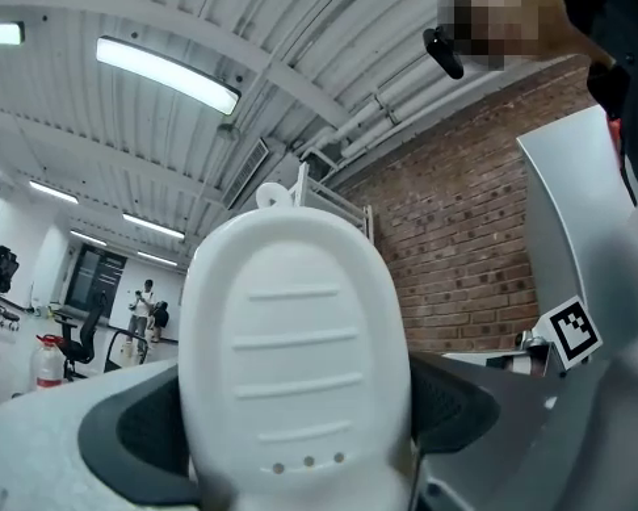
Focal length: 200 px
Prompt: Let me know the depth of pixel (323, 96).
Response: 1.4 m

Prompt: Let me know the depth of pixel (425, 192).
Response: 1.2 m

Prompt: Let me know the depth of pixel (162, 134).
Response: 1.6 m

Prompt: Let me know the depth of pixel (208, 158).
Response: 2.0 m

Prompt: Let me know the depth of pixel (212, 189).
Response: 2.5 m

